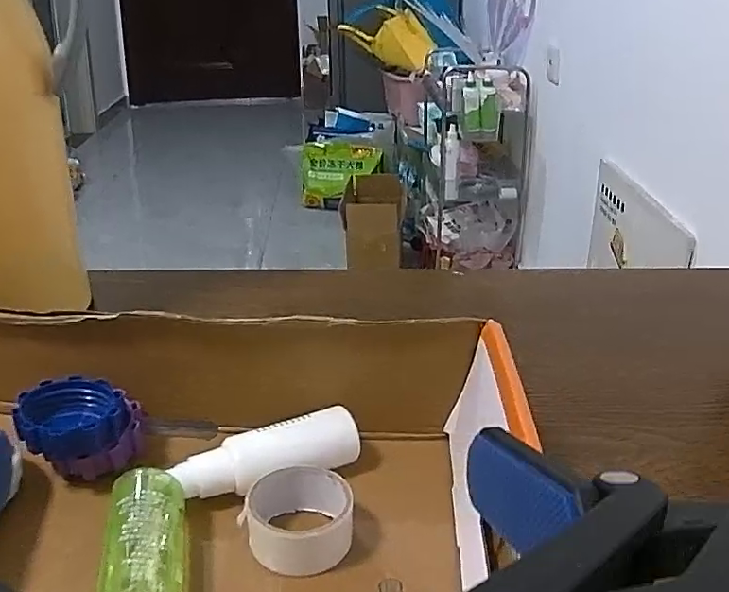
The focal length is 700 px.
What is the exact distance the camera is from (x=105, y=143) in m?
3.74

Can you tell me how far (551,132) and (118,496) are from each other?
1654mm

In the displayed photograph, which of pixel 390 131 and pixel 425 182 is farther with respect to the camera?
pixel 390 131

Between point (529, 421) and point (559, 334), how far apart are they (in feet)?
0.70

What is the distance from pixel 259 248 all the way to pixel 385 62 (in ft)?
2.78

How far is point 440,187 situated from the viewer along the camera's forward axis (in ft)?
6.68

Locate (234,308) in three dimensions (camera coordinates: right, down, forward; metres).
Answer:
(-0.089, 0.009, 0.478)

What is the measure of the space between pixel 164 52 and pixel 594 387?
4.38 m

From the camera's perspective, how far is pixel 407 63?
7.998 feet

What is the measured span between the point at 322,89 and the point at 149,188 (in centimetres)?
102.1

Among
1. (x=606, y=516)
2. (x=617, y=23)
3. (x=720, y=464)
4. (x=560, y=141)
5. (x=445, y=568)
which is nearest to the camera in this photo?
(x=606, y=516)

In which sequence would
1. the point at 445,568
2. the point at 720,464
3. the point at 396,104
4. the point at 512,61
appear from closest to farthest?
the point at 445,568 < the point at 720,464 < the point at 512,61 < the point at 396,104

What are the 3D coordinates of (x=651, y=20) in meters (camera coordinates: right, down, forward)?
(0.531, -0.476, 1.116)

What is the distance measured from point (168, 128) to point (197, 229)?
1572 mm

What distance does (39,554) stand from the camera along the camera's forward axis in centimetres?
26.6

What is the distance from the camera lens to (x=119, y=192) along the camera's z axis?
3.03m

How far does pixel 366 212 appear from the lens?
2049mm

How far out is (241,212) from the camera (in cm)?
280.7

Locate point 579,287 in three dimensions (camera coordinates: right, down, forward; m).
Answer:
(0.162, -0.005, 0.514)

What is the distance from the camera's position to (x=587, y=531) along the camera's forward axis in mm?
80

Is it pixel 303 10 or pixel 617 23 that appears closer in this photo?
pixel 617 23

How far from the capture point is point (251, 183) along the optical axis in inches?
121.60

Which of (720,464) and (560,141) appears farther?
(560,141)
